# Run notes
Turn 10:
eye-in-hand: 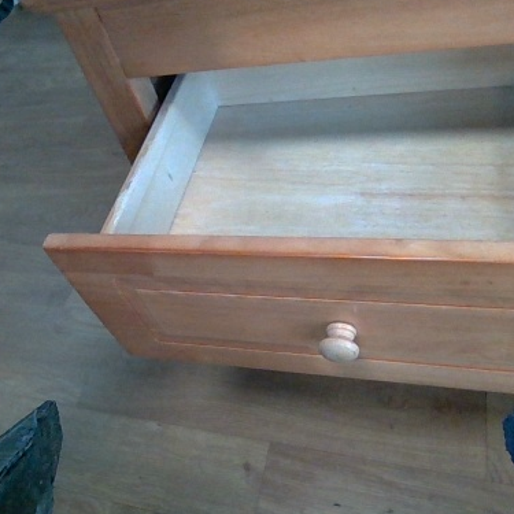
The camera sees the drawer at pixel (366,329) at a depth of 33.3 cm.
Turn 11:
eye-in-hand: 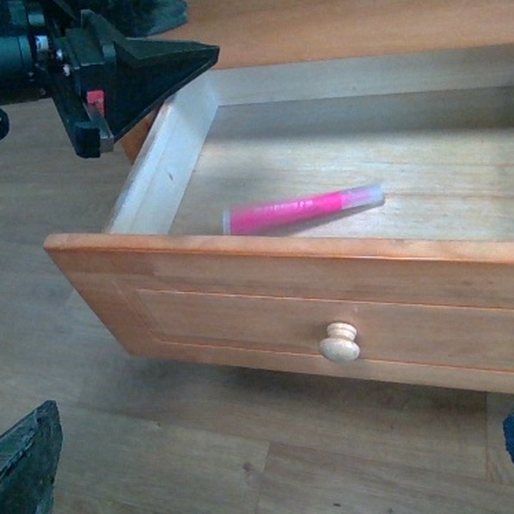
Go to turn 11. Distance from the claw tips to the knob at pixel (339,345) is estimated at 22.9 cm.
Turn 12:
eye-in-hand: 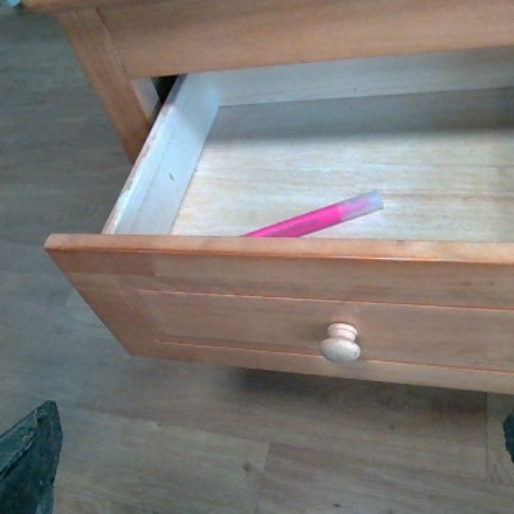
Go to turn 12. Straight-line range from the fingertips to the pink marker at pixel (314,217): 34.4 cm.
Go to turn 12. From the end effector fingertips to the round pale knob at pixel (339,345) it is 23.0 cm.
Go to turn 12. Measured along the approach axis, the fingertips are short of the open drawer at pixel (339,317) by 20.3 cm.
